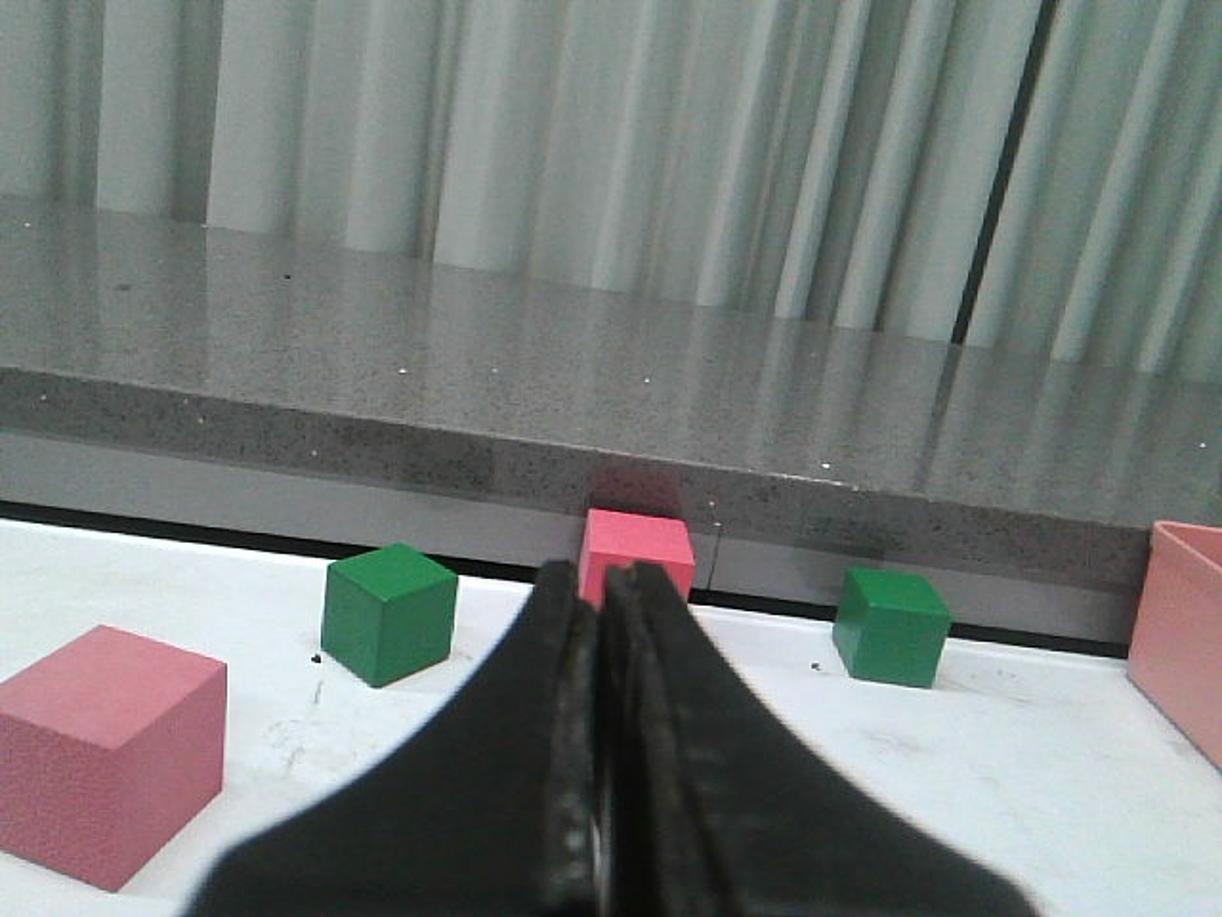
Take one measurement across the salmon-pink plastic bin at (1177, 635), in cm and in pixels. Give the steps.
Actual size ≈ 12.0 cm
Edge pixels: (1175, 524), (1175, 723)
Apparent size = 723 - 524 = 199 px
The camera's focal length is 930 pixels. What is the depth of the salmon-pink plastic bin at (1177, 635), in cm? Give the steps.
Distance from the camera = focal length × actual size / apparent size = 930 × 12.0 / 199 = 56.1 cm
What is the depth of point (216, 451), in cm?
56.6
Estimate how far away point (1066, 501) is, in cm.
62.0
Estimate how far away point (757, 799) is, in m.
0.068
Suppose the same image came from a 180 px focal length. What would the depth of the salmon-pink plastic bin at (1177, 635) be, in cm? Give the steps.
Distance from the camera = focal length × actual size / apparent size = 180 × 12.0 / 199 = 10.9 cm
